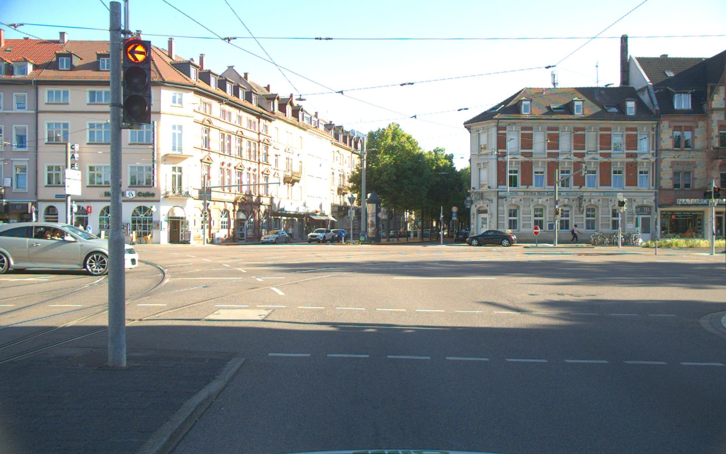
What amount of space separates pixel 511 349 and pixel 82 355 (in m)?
5.04

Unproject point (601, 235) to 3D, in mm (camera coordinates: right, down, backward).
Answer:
(20133, 990, -52853)

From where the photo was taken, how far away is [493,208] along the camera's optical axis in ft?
190

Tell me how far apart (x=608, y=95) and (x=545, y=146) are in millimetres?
9794

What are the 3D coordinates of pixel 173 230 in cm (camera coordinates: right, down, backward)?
(-1915, 72, -5986)

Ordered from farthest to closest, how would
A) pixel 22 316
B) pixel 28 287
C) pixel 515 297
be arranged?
pixel 28 287
pixel 515 297
pixel 22 316

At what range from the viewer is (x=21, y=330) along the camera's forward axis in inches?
322

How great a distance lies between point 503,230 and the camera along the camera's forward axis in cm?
4905

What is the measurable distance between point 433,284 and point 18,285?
32.5 feet

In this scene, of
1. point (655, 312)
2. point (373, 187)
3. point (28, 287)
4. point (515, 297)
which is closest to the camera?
point (655, 312)

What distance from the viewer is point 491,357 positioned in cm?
707

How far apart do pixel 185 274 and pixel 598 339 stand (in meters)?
12.1

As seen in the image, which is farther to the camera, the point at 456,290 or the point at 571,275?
the point at 571,275

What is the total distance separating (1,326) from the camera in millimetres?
8512

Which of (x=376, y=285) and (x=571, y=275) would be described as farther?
(x=571, y=275)

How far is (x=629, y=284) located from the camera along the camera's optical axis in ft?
51.4

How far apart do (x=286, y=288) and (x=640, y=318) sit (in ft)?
23.9

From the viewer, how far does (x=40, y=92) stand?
57.0 metres

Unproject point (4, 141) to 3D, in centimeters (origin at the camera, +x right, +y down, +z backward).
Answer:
(-3393, -728, -5681)

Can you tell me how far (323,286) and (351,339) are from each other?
637cm

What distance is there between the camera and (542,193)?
57.8m

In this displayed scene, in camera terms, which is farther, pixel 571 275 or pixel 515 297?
pixel 571 275

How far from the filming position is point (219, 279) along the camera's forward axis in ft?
51.7
